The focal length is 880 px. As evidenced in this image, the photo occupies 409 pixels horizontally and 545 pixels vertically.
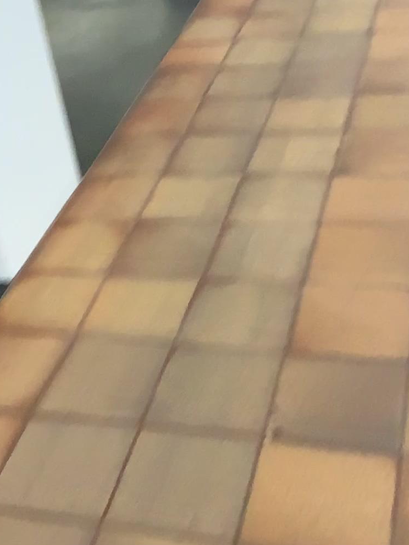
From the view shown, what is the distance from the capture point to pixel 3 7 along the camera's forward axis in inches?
84.5

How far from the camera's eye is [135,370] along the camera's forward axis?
192 centimetres

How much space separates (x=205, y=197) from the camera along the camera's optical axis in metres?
2.47

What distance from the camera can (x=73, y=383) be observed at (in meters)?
1.92

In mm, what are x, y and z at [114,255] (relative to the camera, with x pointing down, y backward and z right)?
(-45, -2291, -235)

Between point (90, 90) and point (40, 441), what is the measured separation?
1.72m

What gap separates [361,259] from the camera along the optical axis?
2.14 meters

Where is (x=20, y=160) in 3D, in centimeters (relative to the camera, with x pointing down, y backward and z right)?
(-30, -230, -49)

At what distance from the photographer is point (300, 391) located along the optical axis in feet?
5.95

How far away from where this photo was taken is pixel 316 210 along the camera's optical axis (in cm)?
234

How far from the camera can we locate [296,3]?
360 centimetres

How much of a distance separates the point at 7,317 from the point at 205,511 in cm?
79

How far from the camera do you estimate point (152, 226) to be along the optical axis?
238 cm

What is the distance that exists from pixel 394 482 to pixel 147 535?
1.48ft

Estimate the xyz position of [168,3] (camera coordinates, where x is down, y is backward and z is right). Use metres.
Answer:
(-1.18, -3.85, -0.16)
